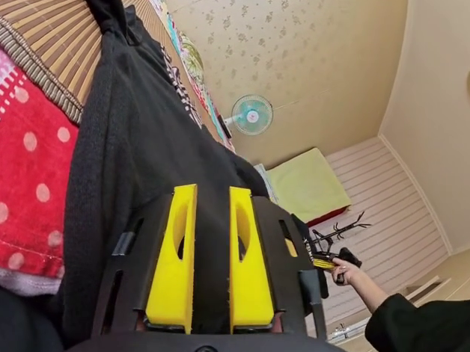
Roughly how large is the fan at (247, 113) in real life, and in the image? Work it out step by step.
Physical size ≈ 40.4 cm
Endpoints: (234, 105), (268, 126)
Apparent size = √((268 - 234)² + (126 - 105)²) = 40 px
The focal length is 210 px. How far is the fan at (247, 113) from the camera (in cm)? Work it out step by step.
Distance = focal length × physical size / apparent size = 210 × 40.4 / 40 = 212.1 cm
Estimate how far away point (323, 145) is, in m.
3.139
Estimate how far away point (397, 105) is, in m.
2.413
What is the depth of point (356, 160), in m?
3.116
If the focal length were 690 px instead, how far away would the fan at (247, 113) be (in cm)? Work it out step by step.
Distance = focal length × physical size / apparent size = 690 × 40.4 / 40 = 696.9 cm
